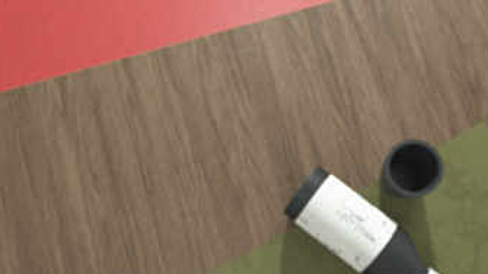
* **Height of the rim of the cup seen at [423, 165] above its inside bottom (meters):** 0.060
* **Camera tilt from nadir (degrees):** 14
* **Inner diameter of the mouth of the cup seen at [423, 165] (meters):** 0.047
